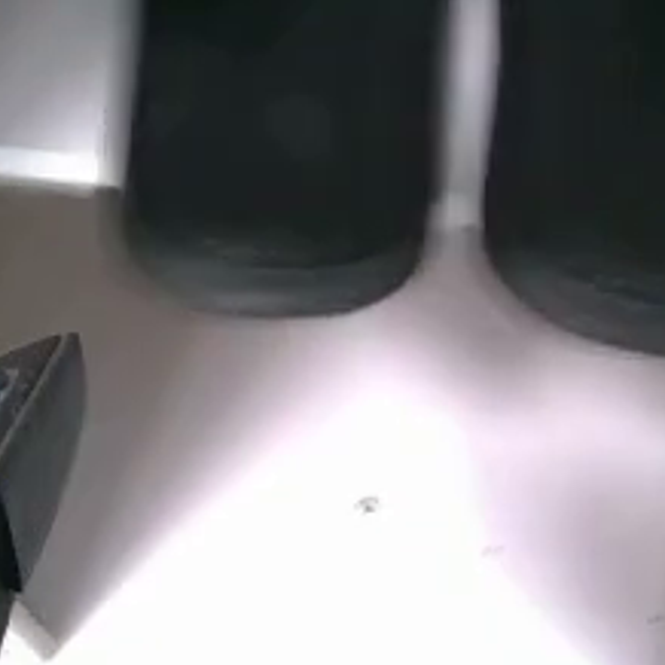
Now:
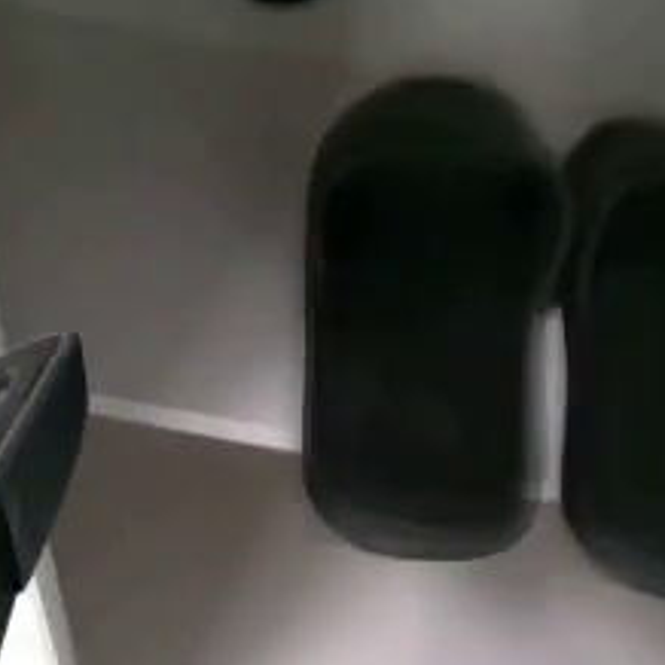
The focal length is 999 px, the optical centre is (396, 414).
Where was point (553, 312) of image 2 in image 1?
out of view
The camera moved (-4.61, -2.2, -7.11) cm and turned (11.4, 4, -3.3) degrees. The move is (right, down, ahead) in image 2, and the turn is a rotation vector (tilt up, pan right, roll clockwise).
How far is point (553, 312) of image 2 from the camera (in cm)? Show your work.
Match in image 1: out of view, so can't triangulate
Depth: about 32.5 cm
